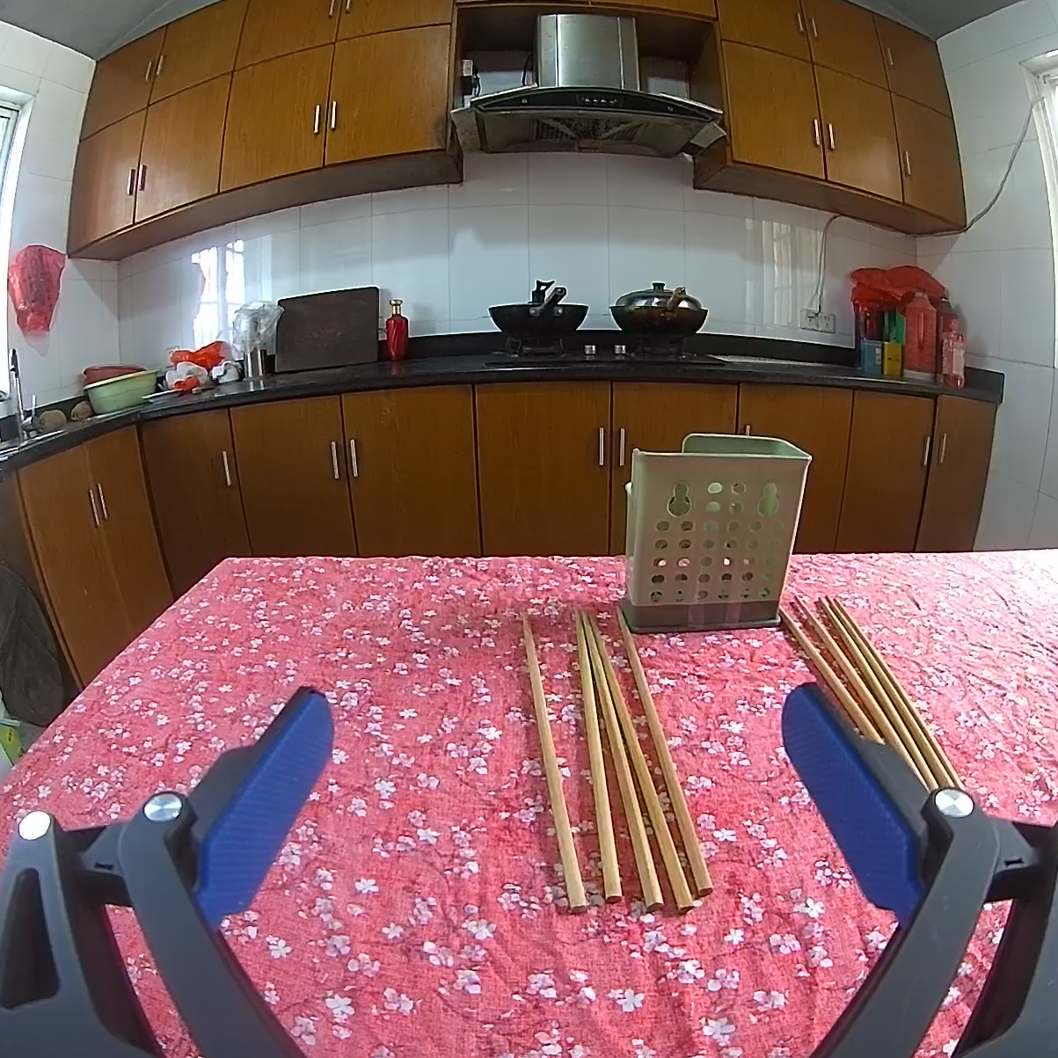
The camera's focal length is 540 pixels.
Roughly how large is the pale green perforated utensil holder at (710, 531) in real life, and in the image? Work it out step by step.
Actual size ≈ 15.6 cm
Edges: (709, 631), (723, 433)
Size in the image = √((723 − 709)² + (631 − 433)²) = 198 px
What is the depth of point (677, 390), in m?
1.441
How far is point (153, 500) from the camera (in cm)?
141.3
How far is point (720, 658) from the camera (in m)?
0.375
